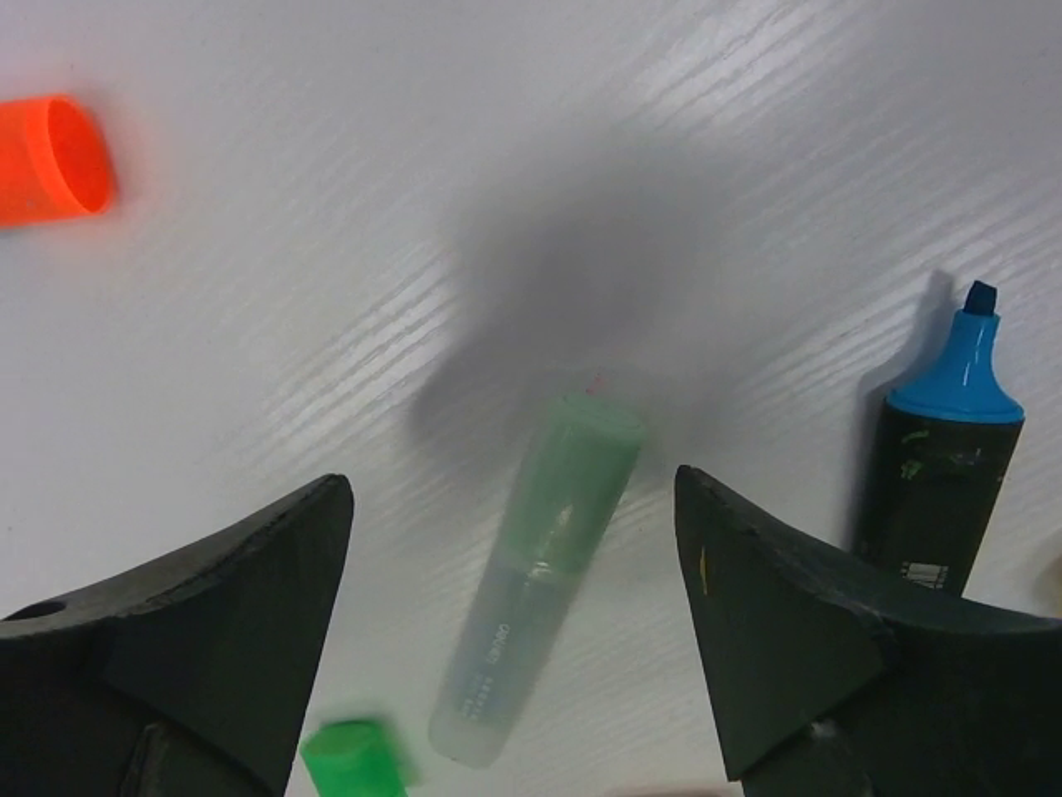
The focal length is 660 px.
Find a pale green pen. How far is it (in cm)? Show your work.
Position in the image: (506, 640)
Edge pixels: (489, 561), (573, 600)
Size in the image = sqrt((573 - 489)**2 + (600 - 561)**2) = 93 px
Actual size ~ 2.5 cm
Depth = focal length * actual size / size in the image = 660 * 2.5 / 93 = 17.7 cm
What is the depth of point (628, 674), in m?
0.184
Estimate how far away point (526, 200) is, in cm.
14.8
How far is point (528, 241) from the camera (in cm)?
15.0
